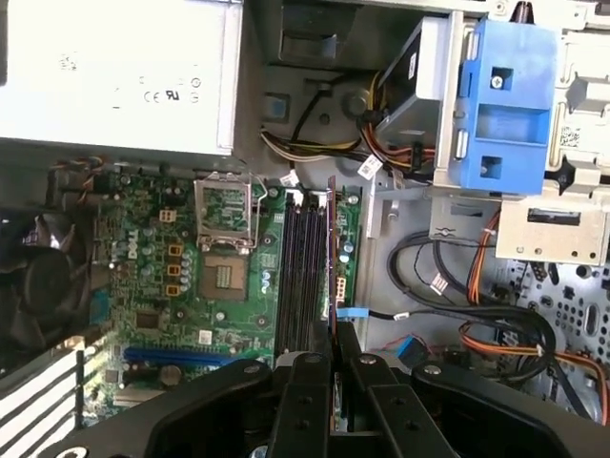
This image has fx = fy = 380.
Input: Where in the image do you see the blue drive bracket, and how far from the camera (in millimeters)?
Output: [505, 106], 185 millimetres
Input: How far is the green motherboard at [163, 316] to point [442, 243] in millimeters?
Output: about 268 millimetres
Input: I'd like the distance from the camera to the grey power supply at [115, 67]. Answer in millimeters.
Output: about 189 millimetres
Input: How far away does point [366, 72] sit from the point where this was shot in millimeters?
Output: about 329 millimetres
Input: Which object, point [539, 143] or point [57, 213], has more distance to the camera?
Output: point [57, 213]
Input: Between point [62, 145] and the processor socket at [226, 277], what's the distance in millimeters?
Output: about 173 millimetres
